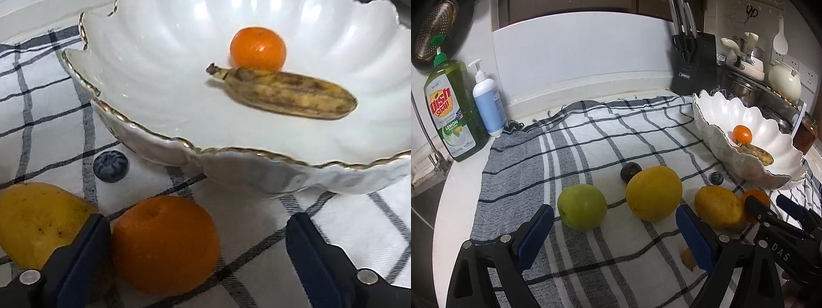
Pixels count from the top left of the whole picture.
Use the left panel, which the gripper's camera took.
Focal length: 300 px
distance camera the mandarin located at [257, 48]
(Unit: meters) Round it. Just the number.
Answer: 0.22
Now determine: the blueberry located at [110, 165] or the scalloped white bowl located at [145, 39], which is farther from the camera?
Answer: scalloped white bowl
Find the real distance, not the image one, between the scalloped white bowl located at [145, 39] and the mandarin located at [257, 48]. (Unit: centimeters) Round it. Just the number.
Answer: 10
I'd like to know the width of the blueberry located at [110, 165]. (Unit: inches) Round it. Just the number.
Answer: 1
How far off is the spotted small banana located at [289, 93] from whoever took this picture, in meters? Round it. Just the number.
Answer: 0.19
